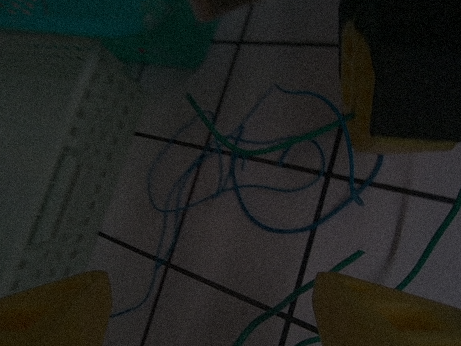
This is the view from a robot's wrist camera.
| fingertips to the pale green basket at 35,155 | 32.7 cm |
